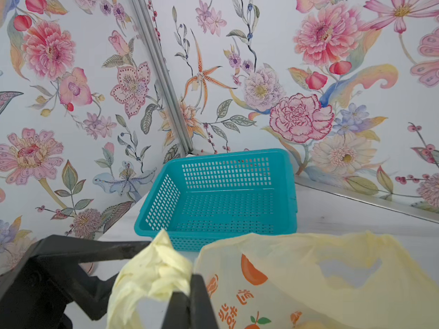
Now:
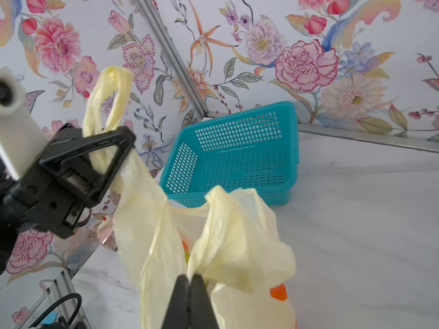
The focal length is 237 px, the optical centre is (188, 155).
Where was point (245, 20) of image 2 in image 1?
[247, 66]
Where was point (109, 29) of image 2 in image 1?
[108, 48]
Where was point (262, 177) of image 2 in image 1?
[250, 224]
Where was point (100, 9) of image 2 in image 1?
[102, 26]
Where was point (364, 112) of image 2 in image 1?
[353, 171]
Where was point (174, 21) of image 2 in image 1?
[174, 54]
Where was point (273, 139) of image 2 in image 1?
[262, 185]
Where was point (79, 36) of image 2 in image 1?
[75, 46]
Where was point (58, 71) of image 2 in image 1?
[44, 76]
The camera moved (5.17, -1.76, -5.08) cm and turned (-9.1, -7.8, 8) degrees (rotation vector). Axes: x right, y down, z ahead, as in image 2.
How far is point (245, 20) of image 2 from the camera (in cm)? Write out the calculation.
Match in image 1: (247, 66)
Lens distortion: small, but non-square pixels can throw off triangulation
Depth by eye ~ 60.1 cm
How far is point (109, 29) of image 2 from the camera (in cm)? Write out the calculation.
Match in image 1: (108, 48)
Lens distortion: small, but non-square pixels can throw off triangulation
Depth by eye ~ 73.6 cm
